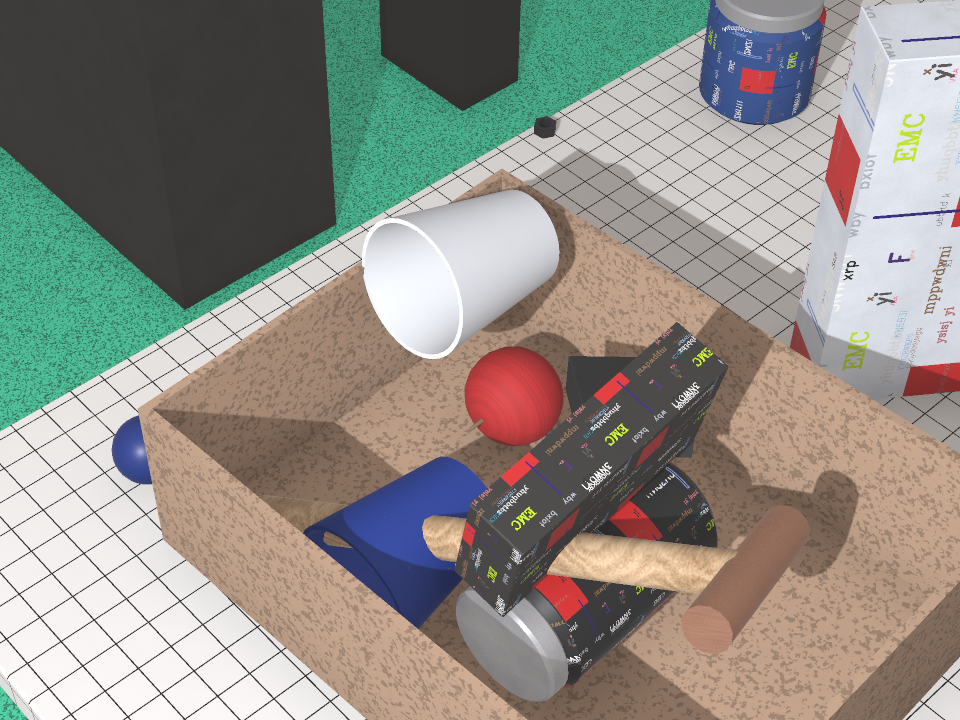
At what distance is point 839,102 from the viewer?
135.7 centimetres

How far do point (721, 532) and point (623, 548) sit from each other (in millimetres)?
178

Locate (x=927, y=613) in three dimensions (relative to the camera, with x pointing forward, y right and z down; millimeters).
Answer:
(863, 229, 130)

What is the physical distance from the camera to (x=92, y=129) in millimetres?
2291

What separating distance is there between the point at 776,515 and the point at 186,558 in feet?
1.199

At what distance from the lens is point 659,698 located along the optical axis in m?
0.962

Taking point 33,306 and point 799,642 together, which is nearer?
point 799,642

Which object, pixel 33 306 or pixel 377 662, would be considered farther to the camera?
pixel 33 306

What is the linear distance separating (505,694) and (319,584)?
5.46 inches

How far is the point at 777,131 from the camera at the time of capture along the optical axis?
1.329 meters

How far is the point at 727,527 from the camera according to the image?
104.9cm

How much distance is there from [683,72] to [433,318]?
0.437 metres

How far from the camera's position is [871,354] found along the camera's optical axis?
3.596ft

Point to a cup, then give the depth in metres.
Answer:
[478, 259], 0.991 metres

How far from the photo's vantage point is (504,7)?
2.612 m

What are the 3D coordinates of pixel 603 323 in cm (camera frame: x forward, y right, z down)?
(110.5, 8.1, -2.4)

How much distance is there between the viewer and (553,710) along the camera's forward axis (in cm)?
95.5

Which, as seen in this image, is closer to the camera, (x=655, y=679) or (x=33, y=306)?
(x=655, y=679)
